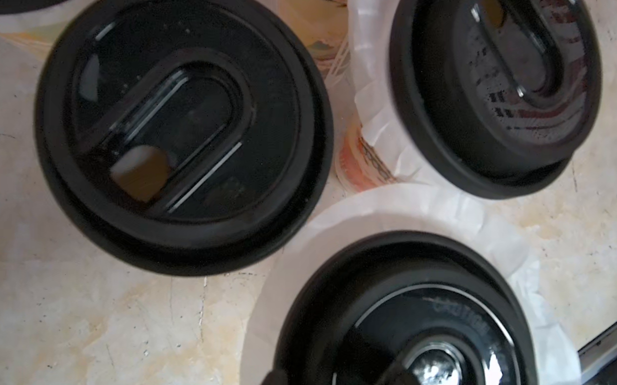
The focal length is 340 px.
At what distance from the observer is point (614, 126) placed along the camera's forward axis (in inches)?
13.10

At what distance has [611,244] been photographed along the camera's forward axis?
0.317 metres

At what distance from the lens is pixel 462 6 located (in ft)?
0.325

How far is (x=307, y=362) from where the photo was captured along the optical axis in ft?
0.306

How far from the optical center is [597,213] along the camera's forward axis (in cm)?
31.9

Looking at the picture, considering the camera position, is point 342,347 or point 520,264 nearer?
point 342,347

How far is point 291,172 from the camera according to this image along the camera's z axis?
0.333 ft

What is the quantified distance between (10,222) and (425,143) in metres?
0.293

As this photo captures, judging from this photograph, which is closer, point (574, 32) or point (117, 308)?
point (574, 32)

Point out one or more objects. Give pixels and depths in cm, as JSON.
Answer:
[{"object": "milk tea cup", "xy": [308, 5], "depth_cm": 18.0}, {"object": "black lid", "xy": [423, 295], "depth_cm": 9.3}, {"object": "leak-proof paper", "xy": [423, 211], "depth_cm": 11.6}]

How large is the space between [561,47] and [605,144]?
0.313 m

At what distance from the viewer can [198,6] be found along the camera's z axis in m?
0.101

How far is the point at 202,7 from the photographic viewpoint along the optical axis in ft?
0.333

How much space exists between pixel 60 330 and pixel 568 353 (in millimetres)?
306

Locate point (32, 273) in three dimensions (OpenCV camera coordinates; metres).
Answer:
(-0.195, 0.054, 0.258)

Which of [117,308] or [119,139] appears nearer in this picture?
[119,139]

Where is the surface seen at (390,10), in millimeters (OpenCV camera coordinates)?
(31, -63, 123)

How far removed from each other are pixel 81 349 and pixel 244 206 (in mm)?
235
